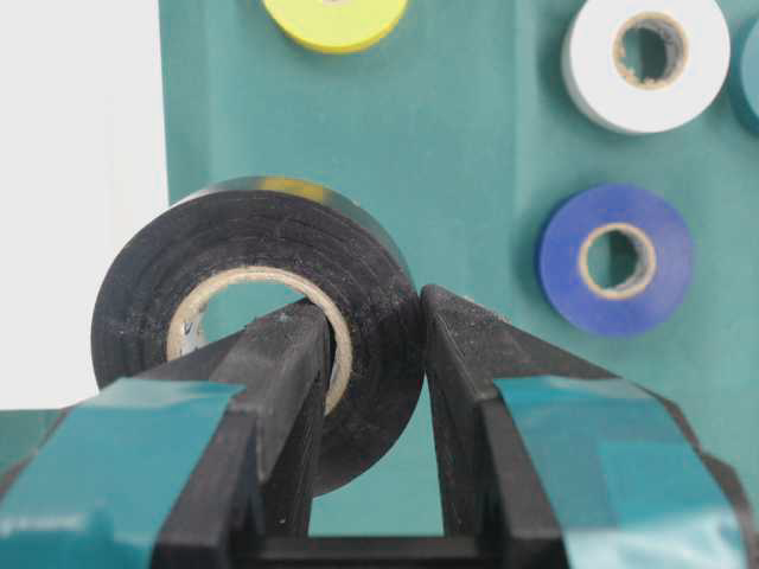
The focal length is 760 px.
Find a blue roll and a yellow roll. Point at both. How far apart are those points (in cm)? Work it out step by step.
Blue roll: at (629, 308), depth ≈ 37.1 cm
Yellow roll: at (330, 26), depth ≈ 35.9 cm
Difference in the image plane ≈ 19.9 cm
Depth difference = 37.1 - 35.9 = 1.2 cm
Straight-line distance = √(difference in the image plane² + depth difference²) = √(19.9² + 1.2²) = 19.9 cm
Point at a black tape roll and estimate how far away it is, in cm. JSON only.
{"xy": [282, 230], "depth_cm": 14.5}
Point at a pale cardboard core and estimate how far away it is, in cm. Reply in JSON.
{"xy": [185, 337], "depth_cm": 15.2}
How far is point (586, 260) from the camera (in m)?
0.384
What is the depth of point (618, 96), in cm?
36.1
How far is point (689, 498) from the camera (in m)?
0.071
